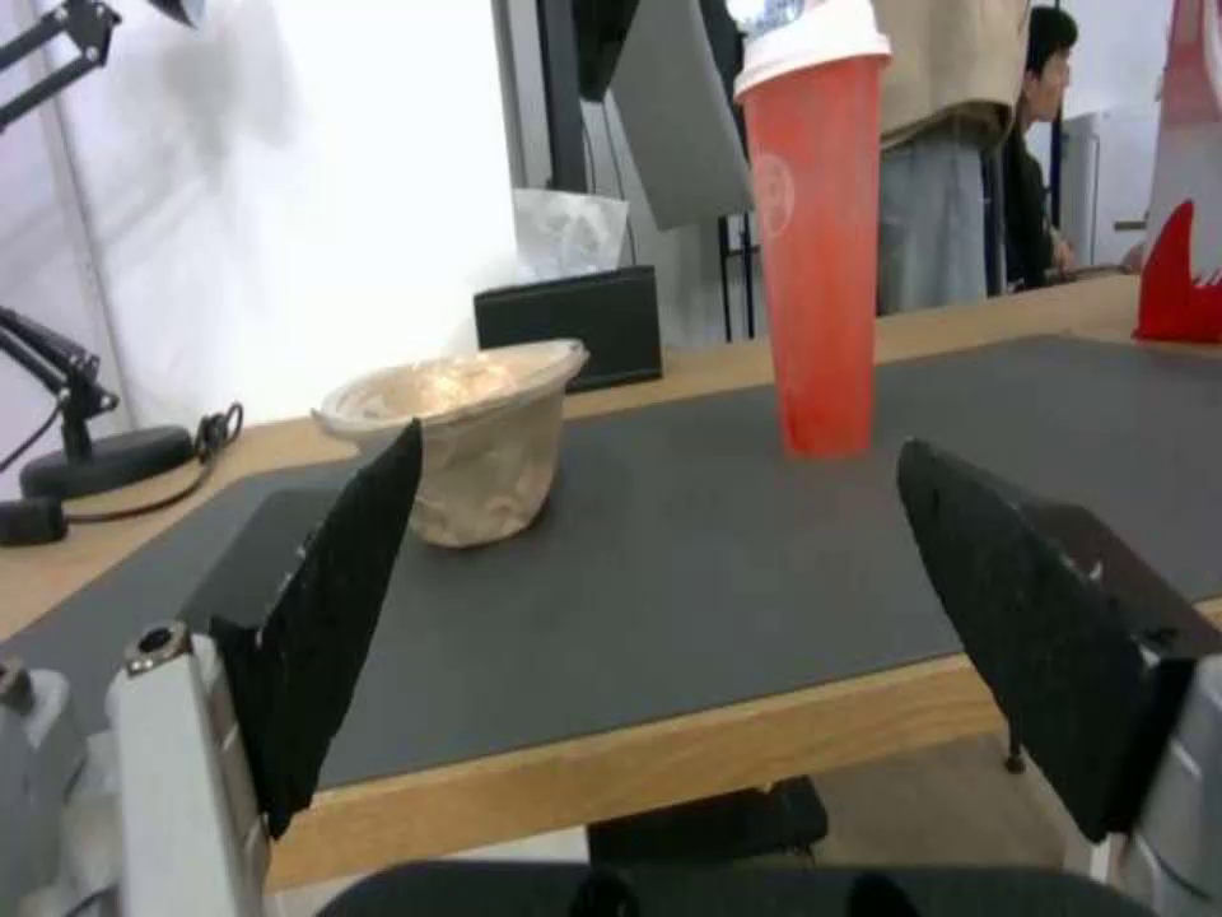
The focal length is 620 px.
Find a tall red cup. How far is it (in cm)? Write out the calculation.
Position in the image: (812, 106)
Edge pixels: (759, 224), (878, 230)
Span in the image = √((878 - 759)² + (230 - 224)²) = 119 px
Actual span ≈ 6.7 cm
Distance = focal length · actual span / span in the image = 620 · 6.7 / 119 = 34.9 cm
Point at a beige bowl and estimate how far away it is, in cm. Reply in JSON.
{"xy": [490, 405], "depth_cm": 28.1}
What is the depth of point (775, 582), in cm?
27.0
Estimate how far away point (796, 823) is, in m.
1.158
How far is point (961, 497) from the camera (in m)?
0.103
